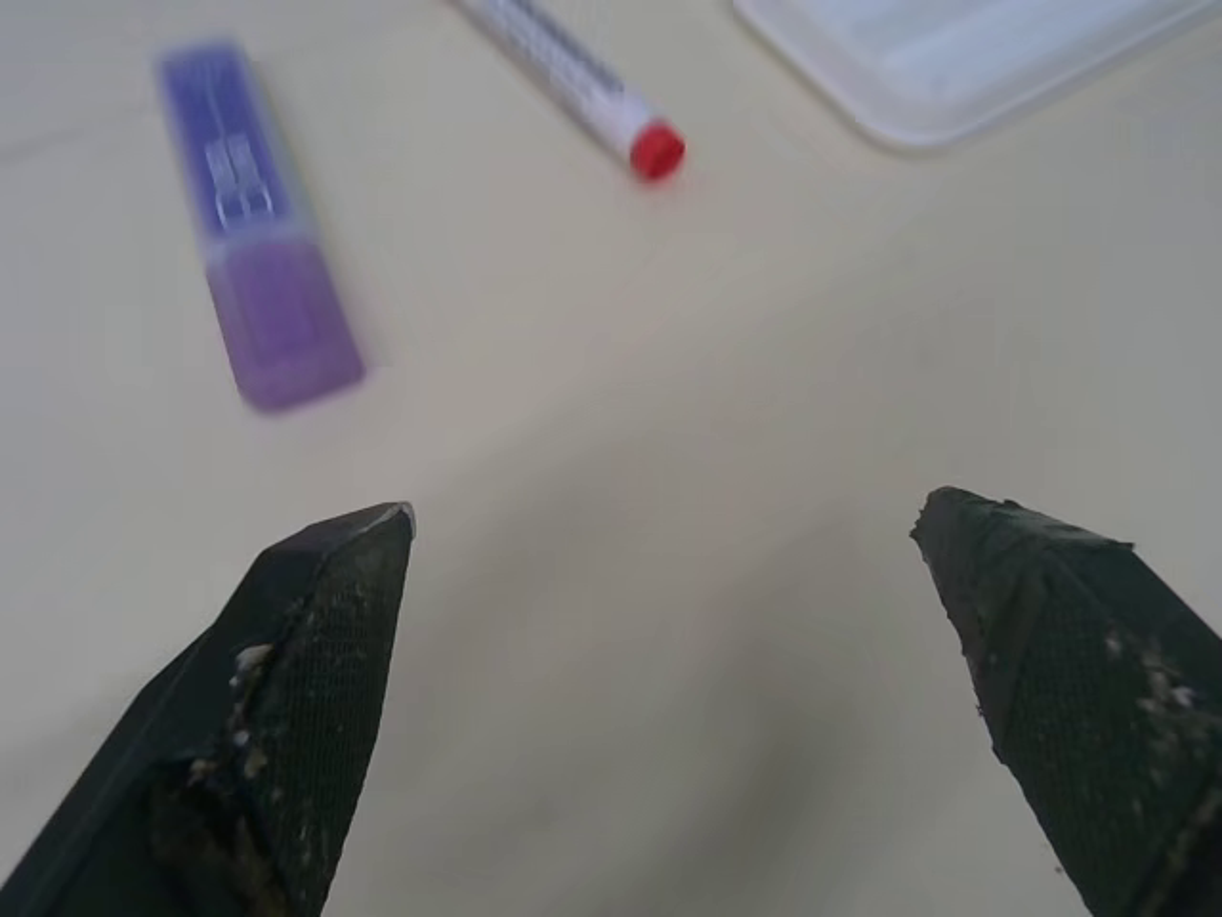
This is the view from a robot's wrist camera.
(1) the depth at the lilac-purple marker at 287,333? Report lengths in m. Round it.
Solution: 0.17 metres or so.
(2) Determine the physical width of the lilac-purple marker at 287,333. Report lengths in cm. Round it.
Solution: Around 3 centimetres across.
